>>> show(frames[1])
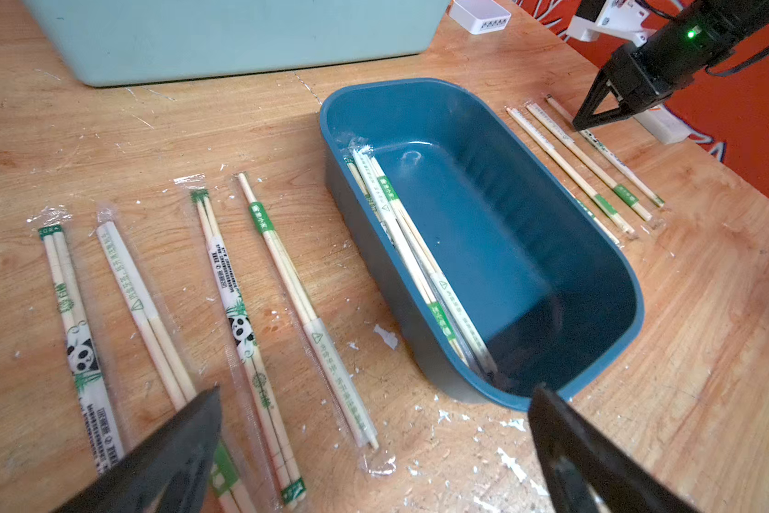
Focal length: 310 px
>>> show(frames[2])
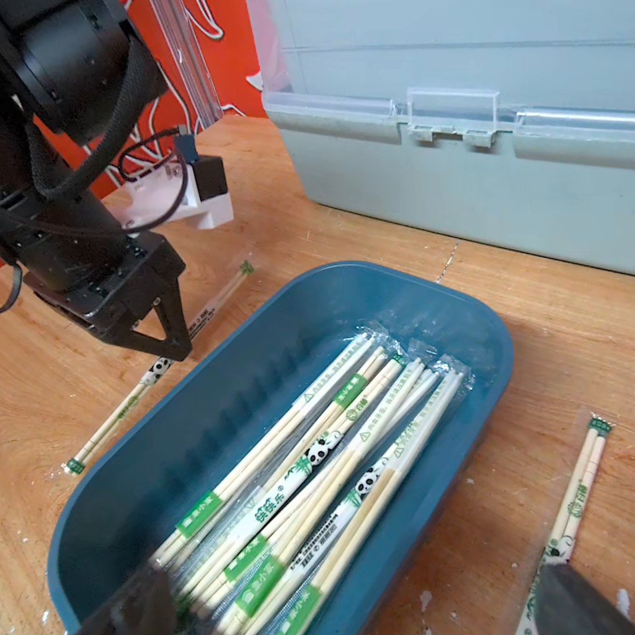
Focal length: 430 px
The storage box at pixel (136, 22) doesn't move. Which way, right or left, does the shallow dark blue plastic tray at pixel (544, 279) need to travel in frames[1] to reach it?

left

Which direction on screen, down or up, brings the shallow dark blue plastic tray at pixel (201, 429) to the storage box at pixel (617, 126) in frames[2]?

up

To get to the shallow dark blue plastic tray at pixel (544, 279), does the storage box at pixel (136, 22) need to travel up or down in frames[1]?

down

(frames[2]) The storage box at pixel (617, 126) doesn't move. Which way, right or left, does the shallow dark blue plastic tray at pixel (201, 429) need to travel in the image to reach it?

right

